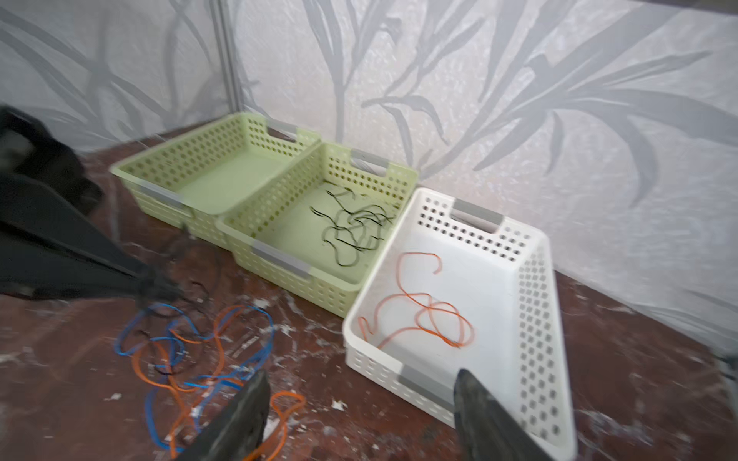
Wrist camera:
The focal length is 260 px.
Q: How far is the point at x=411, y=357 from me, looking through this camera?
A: Around 0.325 m
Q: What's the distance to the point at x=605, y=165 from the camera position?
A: Around 0.399 m
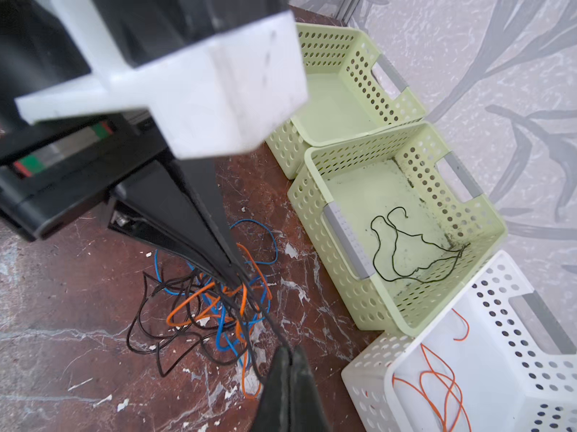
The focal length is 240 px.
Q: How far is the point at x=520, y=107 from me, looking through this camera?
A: Around 0.411 m
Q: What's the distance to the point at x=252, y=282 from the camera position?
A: Around 0.275 m
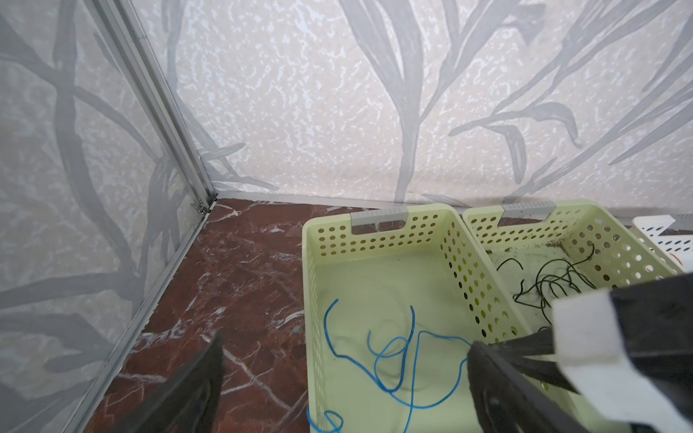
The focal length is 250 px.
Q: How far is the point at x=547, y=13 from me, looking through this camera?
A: Around 0.290 m
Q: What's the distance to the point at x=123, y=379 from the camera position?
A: Around 0.275 m
